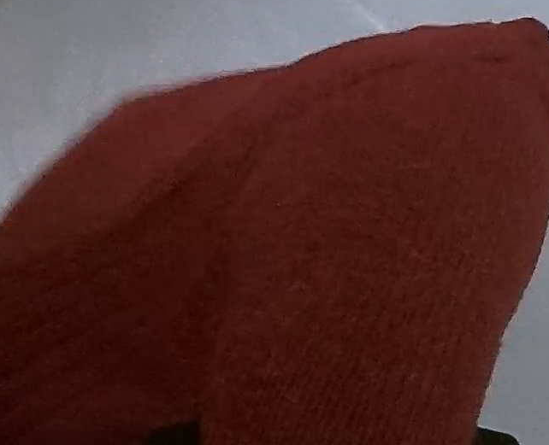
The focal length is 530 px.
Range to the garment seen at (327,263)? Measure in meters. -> 0.101 m
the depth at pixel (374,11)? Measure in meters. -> 0.412 m
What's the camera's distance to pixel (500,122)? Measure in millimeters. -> 123 mm
